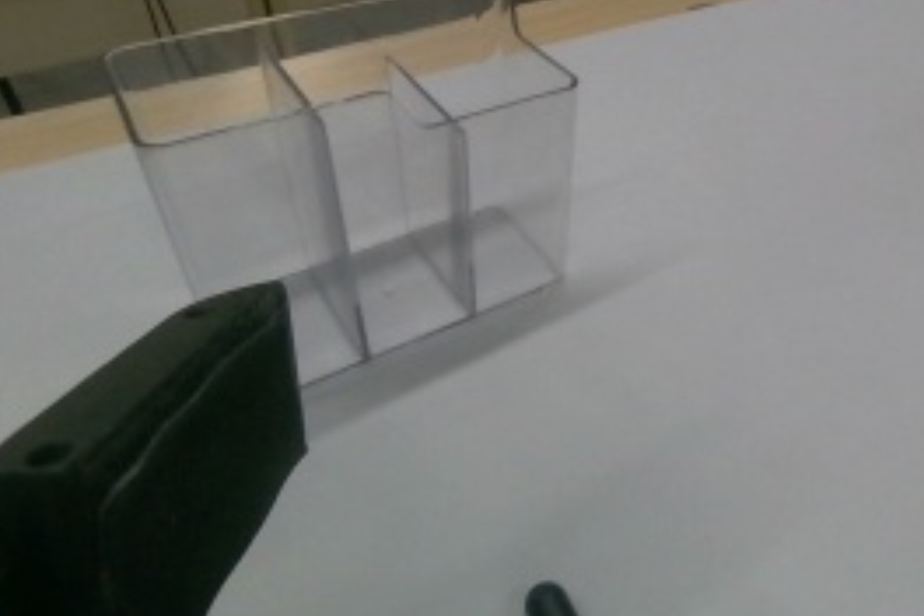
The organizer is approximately 12.7 centimetres in width.
